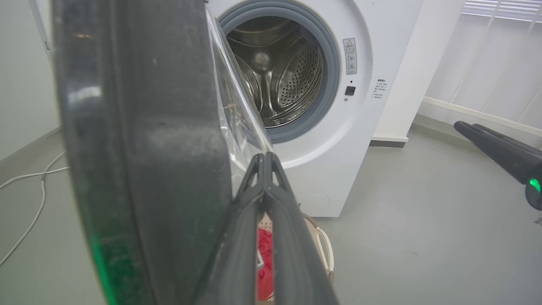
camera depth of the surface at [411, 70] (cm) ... 110.4
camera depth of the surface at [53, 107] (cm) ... 98.7
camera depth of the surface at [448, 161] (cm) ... 125.6
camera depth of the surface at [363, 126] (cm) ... 56.5
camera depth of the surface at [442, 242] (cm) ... 74.0
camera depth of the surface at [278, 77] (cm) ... 88.0
